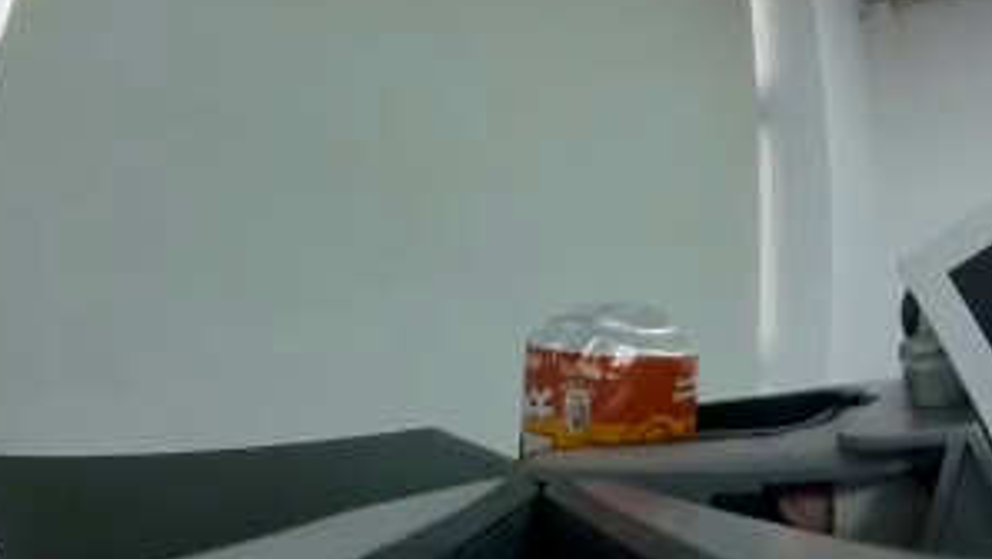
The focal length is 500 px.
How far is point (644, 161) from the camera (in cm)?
106.7
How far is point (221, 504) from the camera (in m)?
0.239
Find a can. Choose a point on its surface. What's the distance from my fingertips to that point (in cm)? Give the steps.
Where the fingertips would meet: pixel (571, 469), depth ≈ 11.0 cm
Can: pixel (614, 390), depth ≈ 15.8 cm
Ahead = object depth - fingertip depth = 15.8 - 11.0 = 4.8 cm
Right of the fingertips ≈ 1.7 cm
Down from the fingertips ≈ -0.4 cm
Straight-line distance = √(ahead² + right² + down²) = √(4.8² + 1.7² + (-0.4)²) = 5.1 cm
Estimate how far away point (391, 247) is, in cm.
65.7
